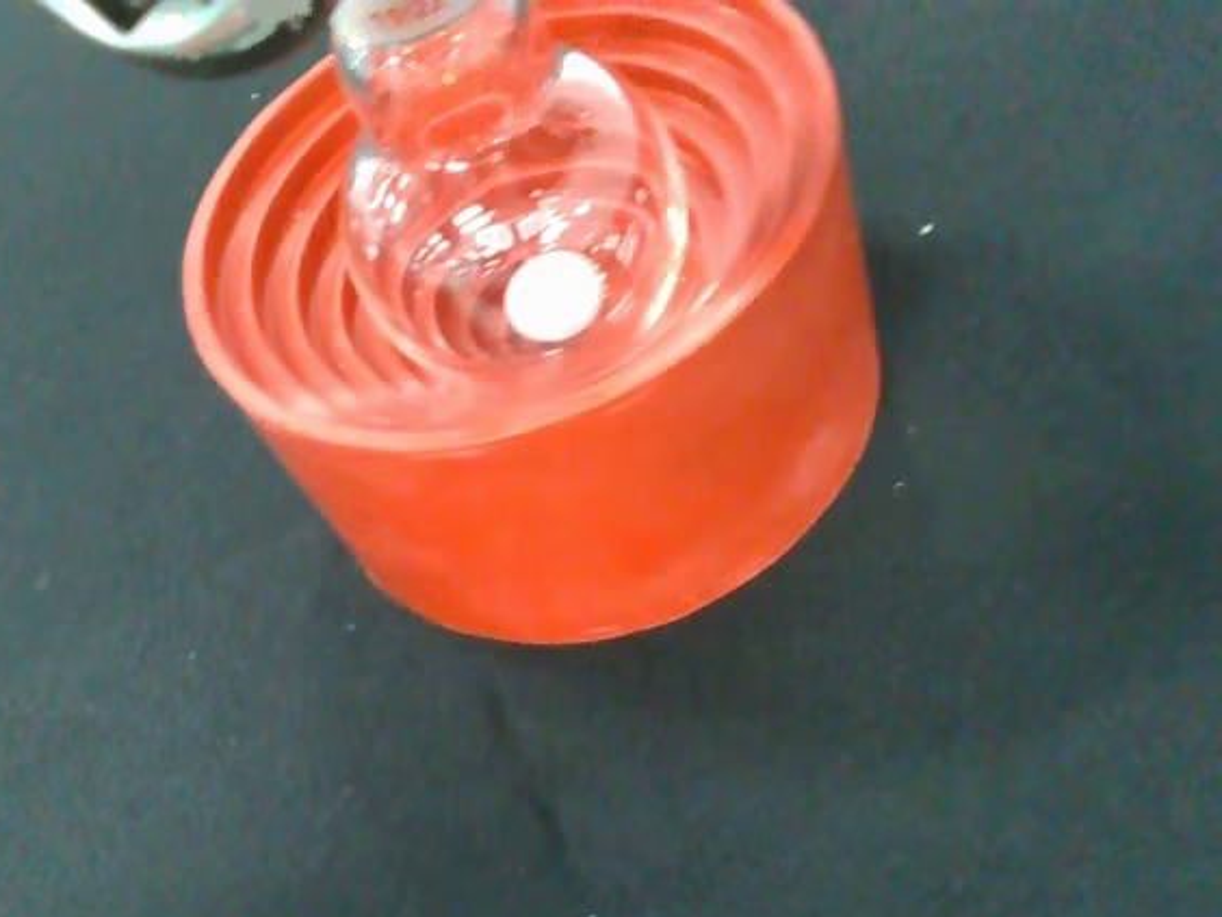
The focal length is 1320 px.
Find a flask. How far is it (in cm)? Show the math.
Position in the image: (512, 217)
Edge pixels: (344, 188), (684, 176)
Span in the image = sqrt((684 - 344)^2 + (188 - 176)^2) = 340 px
Real span ≈ 4.4 cm
Depth = focal length * real span / span in the image = 1320 * 4.4 / 340 = 17.1 cm
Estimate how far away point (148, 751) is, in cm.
20.0
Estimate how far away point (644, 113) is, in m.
0.172
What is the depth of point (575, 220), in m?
0.167
